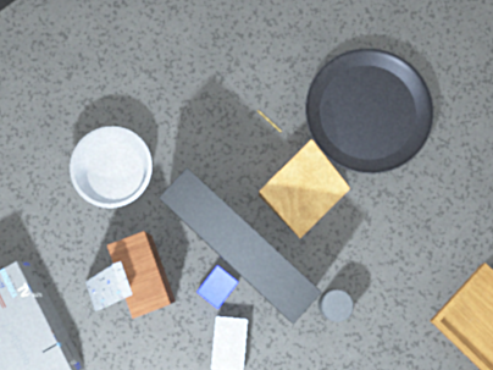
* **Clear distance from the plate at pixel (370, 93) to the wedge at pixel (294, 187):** 0.6 centimeters
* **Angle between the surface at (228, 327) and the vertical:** 90 deg
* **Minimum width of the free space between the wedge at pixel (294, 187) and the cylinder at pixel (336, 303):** 8.2 centimeters
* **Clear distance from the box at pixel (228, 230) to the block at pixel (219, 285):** 0.8 centimeters
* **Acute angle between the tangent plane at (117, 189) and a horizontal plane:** 0 deg
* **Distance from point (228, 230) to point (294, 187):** 13.9 centimeters
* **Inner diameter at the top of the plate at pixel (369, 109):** 18.5 centimeters
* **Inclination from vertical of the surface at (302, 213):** 53 deg
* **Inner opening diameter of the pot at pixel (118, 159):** 10.7 centimeters
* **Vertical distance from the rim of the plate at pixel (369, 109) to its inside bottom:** 1.4 centimeters
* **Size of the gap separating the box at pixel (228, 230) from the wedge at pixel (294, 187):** 4.3 centimeters
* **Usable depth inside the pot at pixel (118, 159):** 4.3 centimeters
